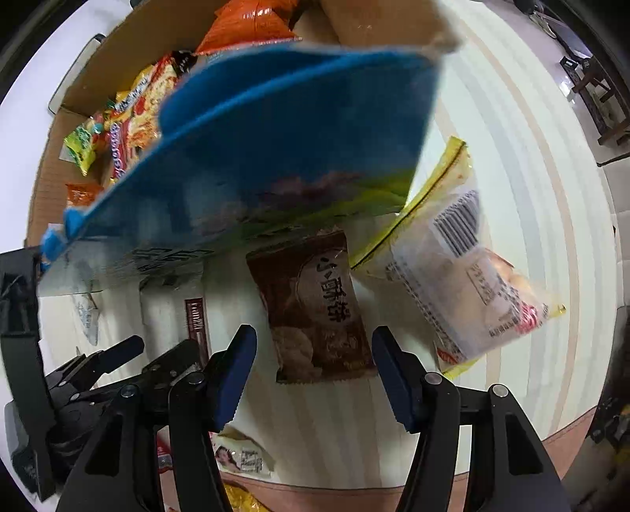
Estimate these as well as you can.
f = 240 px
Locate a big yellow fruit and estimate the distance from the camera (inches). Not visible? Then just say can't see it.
can't see it
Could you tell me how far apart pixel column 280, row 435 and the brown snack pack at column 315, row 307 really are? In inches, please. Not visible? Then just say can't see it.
4.8 inches
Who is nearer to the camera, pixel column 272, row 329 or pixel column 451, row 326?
pixel column 451, row 326
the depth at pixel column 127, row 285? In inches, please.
8.1 inches
